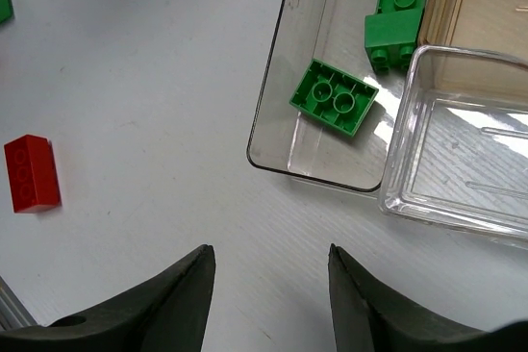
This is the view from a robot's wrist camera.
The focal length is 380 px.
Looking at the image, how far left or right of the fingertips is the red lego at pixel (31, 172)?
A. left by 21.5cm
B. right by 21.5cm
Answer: A. left by 21.5cm
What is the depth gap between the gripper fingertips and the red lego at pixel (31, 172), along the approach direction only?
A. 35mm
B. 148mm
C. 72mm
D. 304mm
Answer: B. 148mm
